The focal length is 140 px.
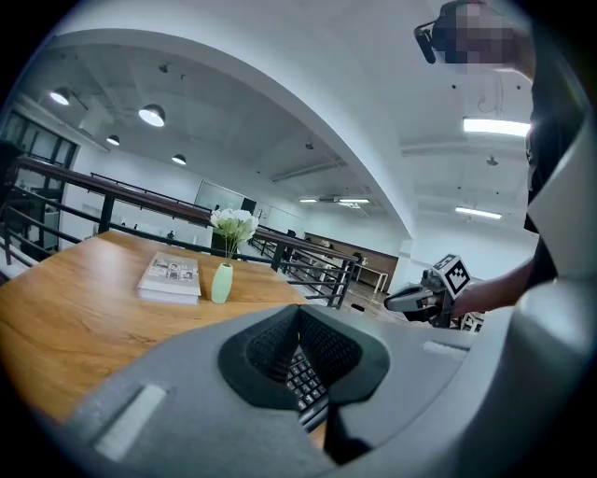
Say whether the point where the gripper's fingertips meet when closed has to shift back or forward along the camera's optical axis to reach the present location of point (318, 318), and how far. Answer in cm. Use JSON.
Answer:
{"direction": "back", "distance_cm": 2.6}

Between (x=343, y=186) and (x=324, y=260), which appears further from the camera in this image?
(x=343, y=186)

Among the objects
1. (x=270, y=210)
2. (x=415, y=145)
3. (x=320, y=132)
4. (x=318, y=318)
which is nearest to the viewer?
(x=318, y=318)

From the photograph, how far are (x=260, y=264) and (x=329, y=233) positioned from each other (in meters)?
5.25

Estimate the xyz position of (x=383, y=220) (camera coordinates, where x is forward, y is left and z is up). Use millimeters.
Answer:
(5024, -3380, 628)

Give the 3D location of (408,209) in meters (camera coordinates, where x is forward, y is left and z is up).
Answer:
(3.348, -3.109, 0.767)

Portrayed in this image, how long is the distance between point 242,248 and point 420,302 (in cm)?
534.0

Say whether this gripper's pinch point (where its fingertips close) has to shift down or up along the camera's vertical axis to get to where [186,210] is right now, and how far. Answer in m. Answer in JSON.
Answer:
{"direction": "up", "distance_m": 0.215}

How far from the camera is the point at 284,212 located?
5.94 metres

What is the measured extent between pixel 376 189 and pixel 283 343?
2.61m

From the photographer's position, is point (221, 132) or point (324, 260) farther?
point (221, 132)

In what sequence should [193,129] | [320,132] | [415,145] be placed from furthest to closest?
[193,129]
[415,145]
[320,132]

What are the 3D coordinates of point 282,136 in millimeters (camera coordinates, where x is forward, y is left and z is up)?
(3325, 424, 2703)

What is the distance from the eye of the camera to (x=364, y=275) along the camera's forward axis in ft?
17.25

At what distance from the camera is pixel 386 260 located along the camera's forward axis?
4.78 m

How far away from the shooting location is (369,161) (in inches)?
68.88

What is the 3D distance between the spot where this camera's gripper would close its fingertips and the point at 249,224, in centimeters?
34.4

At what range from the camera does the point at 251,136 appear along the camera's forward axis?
3552mm

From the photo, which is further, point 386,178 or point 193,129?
point 193,129

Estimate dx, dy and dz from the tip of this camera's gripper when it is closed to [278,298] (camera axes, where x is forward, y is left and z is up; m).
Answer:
(0.470, 0.093, -0.215)

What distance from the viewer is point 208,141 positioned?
398.4 centimetres

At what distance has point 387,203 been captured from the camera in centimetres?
247.6

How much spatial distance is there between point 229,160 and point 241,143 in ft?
3.95

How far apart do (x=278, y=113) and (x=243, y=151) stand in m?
2.47

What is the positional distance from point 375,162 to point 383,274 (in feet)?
13.33

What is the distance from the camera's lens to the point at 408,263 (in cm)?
405.8

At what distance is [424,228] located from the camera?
392.1 centimetres
